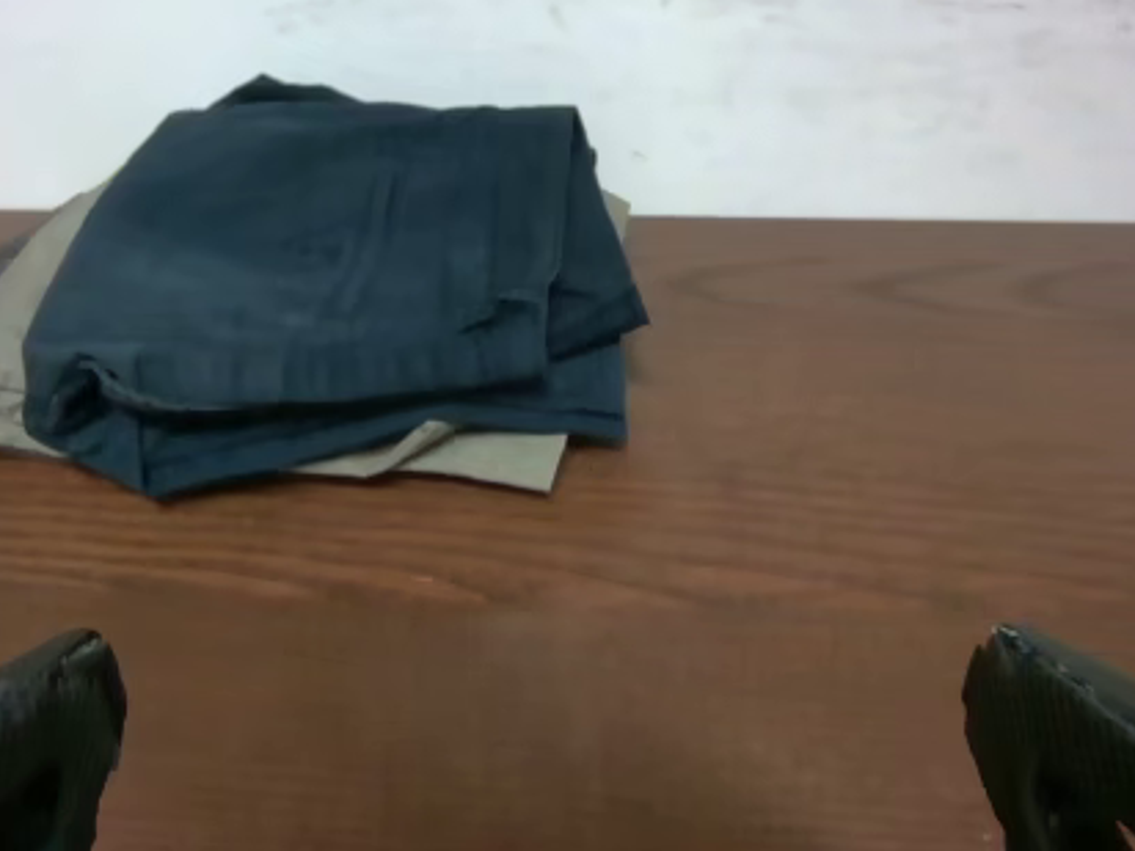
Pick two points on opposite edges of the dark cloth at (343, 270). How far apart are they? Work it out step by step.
True size ≈ 25.6 cm
Opposite edges: (42, 308), (616, 237)
Apparent size = √((616 - 42)² + (308 - 237)²) = 578 px
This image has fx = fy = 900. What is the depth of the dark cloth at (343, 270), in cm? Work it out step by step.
Depth = focal length · true size / apparent size = 900 · 25.6 / 578 = 39.9 cm
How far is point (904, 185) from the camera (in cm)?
60.1
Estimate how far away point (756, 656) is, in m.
0.304
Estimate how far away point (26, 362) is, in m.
0.344
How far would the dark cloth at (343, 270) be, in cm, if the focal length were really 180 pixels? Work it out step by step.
Depth = focal length · true size / apparent size = 180 · 25.6 / 578 = 8.0 cm
